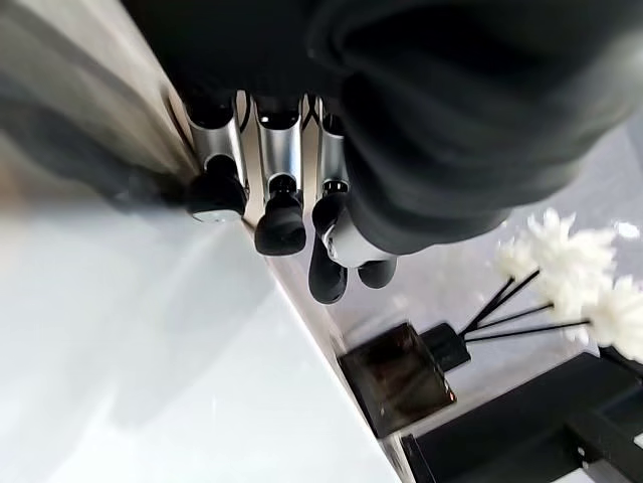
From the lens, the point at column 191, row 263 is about 0.09 metres away.
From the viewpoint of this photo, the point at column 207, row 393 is 0.08 metres away.
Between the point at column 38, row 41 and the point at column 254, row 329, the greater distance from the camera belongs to the point at column 254, row 329.
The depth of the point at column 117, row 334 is 0.06 metres.
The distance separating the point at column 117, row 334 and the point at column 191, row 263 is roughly 0.03 metres.
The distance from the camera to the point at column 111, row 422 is 0.06 metres.
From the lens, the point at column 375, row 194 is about 0.07 metres away.
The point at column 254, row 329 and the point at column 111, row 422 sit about 0.06 metres from each other.
